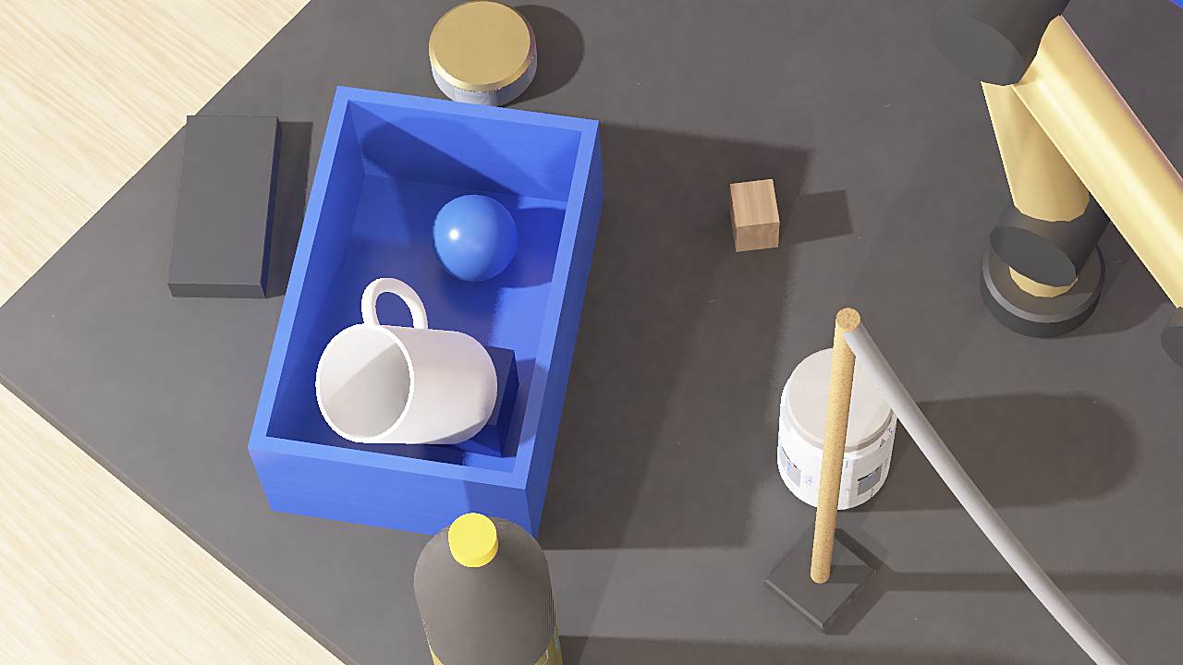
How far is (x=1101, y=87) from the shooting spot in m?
1.803

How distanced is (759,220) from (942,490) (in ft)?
0.817

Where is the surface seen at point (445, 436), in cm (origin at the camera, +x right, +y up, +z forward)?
(-10.4, -7.4, 194.5)

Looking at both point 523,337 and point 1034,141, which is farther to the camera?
point 523,337

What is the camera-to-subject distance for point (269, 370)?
1.959 meters

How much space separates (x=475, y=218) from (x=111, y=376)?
1.006 ft

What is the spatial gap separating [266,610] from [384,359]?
0.992 meters

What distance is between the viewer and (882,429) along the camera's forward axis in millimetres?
1924

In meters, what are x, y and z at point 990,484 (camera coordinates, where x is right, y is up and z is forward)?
(0.296, -0.113, 2.030)

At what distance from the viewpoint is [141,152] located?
10.342 ft

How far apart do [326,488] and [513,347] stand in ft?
0.654

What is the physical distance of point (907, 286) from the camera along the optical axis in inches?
82.77

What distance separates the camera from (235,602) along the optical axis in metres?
2.912

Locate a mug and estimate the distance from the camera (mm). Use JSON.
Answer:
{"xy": [381, 379], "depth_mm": 1979}

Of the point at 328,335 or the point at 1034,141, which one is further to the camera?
the point at 328,335

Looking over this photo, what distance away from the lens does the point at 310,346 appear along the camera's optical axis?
204.4 cm

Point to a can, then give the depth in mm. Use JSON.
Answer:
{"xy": [482, 53], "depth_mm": 2166}

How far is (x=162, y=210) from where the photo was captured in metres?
2.156

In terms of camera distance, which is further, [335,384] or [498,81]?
[498,81]
